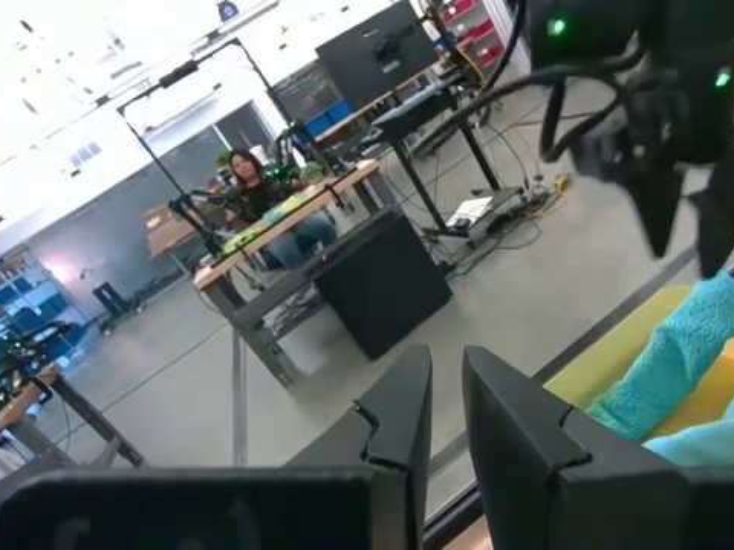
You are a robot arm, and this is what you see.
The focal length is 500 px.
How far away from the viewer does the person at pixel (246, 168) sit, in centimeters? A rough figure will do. The person at pixel (246, 168) sits about 329 centimeters away.
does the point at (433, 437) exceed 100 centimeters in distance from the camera yes
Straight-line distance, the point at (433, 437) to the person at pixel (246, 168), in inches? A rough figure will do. Somewhere around 85 inches.
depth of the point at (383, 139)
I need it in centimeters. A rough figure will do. I'd say 312 centimeters.
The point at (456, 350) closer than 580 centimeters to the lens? yes
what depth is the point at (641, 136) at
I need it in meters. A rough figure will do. Approximately 0.29 meters.
